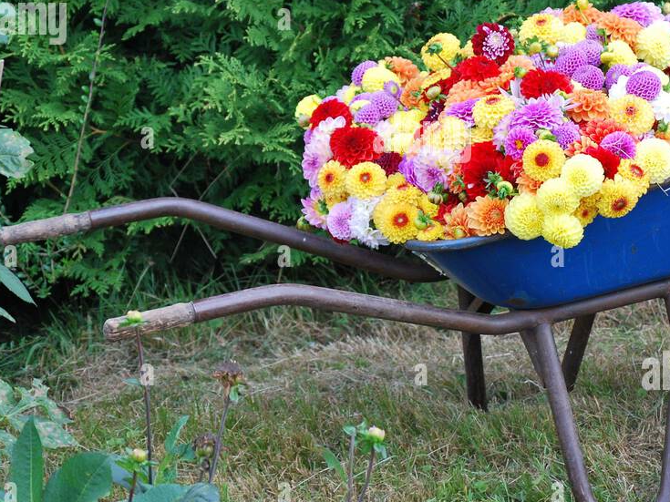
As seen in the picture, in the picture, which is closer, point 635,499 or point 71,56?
point 635,499

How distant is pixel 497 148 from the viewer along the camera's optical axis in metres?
2.43

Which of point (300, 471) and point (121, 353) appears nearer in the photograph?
point (300, 471)

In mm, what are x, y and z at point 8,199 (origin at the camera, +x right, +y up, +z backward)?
(-1033, 167, -3854)

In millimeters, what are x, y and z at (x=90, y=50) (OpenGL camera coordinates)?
(-727, 599, -3573)

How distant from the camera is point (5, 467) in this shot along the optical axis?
2.97 m

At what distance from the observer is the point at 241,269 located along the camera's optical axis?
3.98m

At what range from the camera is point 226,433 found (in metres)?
3.17

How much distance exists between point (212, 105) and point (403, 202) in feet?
3.94

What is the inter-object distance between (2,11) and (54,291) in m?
1.96

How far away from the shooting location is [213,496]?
7.19 ft

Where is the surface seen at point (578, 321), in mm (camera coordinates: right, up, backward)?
(632, -183, -3066)

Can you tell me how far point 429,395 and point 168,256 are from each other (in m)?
1.10

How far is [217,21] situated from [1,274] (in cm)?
181

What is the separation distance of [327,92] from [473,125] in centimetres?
126

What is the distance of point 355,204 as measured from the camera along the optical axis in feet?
8.42

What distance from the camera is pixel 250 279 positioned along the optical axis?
3.99m

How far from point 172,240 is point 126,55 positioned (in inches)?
24.7

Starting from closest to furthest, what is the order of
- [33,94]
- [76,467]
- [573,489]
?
[76,467] → [573,489] → [33,94]

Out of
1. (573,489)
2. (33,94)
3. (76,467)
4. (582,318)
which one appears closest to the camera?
(76,467)

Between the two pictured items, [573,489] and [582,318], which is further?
[582,318]

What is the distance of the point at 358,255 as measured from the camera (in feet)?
8.90

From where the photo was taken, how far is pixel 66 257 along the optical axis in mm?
3698
